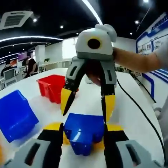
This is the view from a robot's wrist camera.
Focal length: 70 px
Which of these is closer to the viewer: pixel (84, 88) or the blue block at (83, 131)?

Looks like the blue block at (83, 131).

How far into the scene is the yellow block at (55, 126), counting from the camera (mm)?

Estimated at 82mm.

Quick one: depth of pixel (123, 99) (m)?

Pixel (123, 99) sits about 0.28m away.

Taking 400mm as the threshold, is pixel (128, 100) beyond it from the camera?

No

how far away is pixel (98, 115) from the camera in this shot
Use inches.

Approximately 8in.

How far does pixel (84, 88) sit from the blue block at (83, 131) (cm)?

Approximately 30cm.

